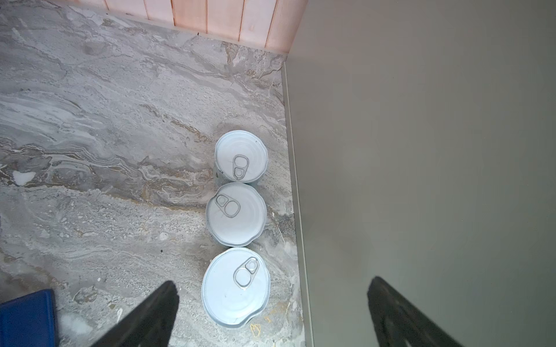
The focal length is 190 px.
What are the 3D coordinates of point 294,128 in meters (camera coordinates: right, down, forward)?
(0.039, -0.084, 0.349)

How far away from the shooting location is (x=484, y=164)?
3.95 inches

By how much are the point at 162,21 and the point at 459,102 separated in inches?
20.64

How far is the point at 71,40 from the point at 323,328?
1.827 ft

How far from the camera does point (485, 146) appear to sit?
100 millimetres

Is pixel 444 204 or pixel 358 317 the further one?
pixel 358 317

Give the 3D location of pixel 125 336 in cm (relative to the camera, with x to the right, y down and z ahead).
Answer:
(-4.8, 4.8, 6.3)

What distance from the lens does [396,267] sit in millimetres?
147

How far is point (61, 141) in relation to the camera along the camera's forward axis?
10.50 inches

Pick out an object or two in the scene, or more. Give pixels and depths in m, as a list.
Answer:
- marble (185, 223): 0.276 m

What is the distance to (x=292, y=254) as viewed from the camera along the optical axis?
0.304 m

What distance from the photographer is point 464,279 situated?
10.7 cm

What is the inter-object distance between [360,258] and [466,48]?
0.159 m

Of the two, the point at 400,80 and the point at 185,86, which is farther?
the point at 185,86

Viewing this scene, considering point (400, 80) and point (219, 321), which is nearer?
point (400, 80)

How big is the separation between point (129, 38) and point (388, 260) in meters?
0.504

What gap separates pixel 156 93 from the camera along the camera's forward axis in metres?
0.331

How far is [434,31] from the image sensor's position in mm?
128
